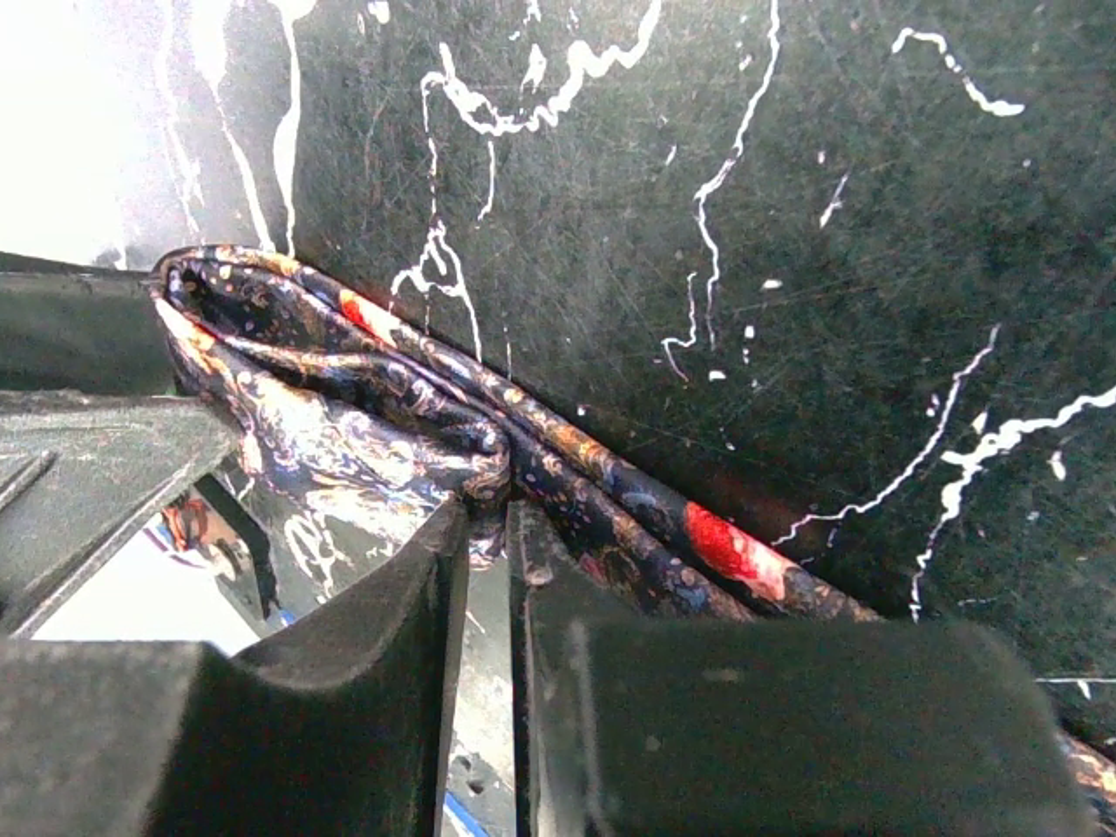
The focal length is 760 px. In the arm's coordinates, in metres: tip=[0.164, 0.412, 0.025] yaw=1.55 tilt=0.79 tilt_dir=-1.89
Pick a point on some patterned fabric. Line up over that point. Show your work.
Patterned fabric: pixel (386, 426)
Where the gripper would land: (484, 515)
Gap right in the picture ≈ -0.014 m
Gap up in the picture ≈ 0.021 m
Picture right, in the arm's axes = (cos(yaw), sin(yaw)) = (cos(1.55), sin(1.55)) = (0.021, 1.000)
Picture up, in the arm's axes = (-sin(yaw), cos(yaw)) = (-1.000, 0.021)
Move = gap right × picture right + gap up × picture up = -0.014 × (0.021, 1.000) + 0.021 × (-1.000, 0.021) = (-0.021, -0.014) m
Target = tip + move = (0.164, 0.412) + (-0.021, -0.014) = (0.143, 0.398) m
Length of the move = √((-0.021)² + (-0.014)²) = 0.025 m
Lined up to begin with (within 0.02 m)? 0.025 ≥ 0.02, so no
